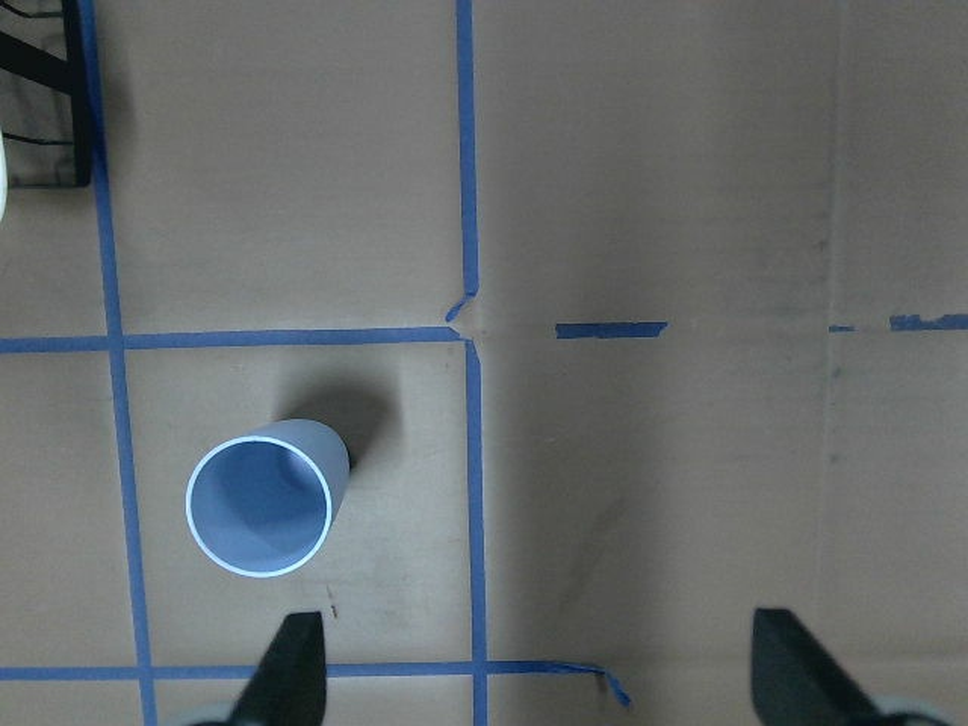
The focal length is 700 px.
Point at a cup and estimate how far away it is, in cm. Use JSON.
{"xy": [266, 490], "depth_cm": 46.4}
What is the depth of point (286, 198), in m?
0.458
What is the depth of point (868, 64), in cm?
44.4
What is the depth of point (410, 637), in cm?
49.8
